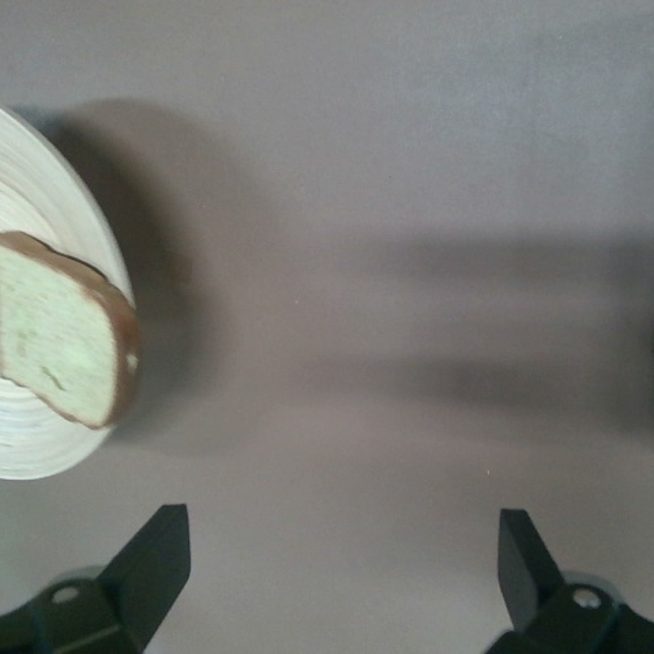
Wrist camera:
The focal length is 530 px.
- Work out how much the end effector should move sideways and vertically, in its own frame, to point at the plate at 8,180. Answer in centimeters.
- Left 26.8cm; up 14.4cm.
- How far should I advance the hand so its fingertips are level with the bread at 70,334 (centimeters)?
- 20.3cm.
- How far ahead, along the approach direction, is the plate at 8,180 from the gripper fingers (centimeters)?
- 24.9cm.
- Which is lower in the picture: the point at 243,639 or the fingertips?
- The point at 243,639.
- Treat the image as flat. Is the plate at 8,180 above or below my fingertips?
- Above.
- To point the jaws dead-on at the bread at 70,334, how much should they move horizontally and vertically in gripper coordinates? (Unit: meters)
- Left 0.203m; up 0.033m.
